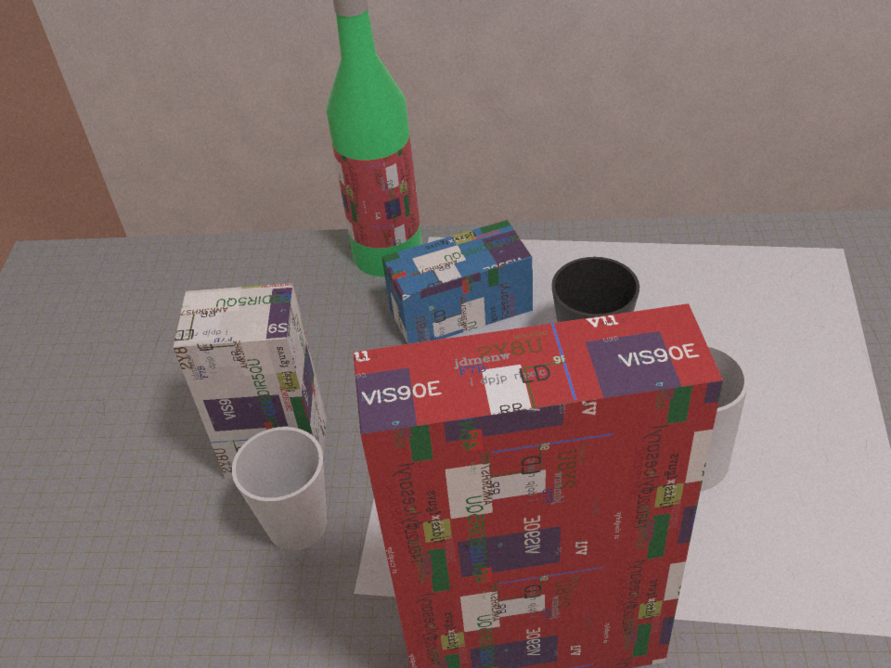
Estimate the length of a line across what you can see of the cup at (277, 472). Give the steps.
Physical size ~ 10.0 cm
Opposite edges: (275, 428), (283, 548)
Size in the image = sqrt((283 - 275)**2 + (548 - 428)**2) = 120 px
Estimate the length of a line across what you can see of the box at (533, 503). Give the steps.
Physical size ~ 18.2 cm
Opposite edges: (380, 526), (701, 479)
Size in the image = sqrt((701 - 380)**2 + (526 - 479)**2) = 324 px
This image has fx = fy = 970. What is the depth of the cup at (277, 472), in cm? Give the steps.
Distance from the camera = focal length * physical size / size in the image = 970 * 10.0 / 120 = 80.8 cm
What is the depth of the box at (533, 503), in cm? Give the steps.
Distance from the camera = focal length * physical size / size in the image = 970 * 18.2 / 324 = 54.5 cm
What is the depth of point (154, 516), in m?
0.834
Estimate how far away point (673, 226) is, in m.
1.048
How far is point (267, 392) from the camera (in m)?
0.775
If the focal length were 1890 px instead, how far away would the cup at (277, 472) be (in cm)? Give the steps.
Distance from the camera = focal length * physical size / size in the image = 1890 * 10.0 / 120 = 157.5 cm
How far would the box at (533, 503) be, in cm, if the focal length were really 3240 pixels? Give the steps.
Distance from the camera = focal length * physical size / size in the image = 3240 * 18.2 / 324 = 182.0 cm
